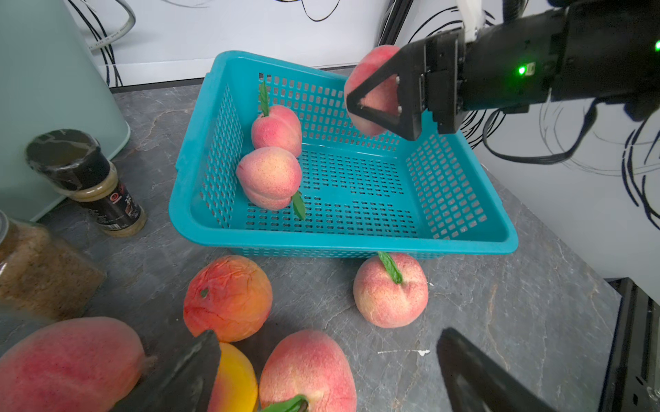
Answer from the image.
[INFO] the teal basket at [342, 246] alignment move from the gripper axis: 1.3 cm right, 2.6 cm down
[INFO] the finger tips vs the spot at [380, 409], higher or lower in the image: higher
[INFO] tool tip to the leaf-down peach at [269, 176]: 19.2 cm
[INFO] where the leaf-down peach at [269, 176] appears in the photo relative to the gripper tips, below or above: above
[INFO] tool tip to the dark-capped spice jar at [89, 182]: 22.2 cm
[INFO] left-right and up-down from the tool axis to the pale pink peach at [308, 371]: 1.4 cm left, 9.1 cm down
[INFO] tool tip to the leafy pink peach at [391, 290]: 15.0 cm
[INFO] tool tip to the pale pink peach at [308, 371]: 10.0 cm
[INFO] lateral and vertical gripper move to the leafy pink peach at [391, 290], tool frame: 6.3 cm right, 8.4 cm down
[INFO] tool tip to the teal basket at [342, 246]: 10.2 cm
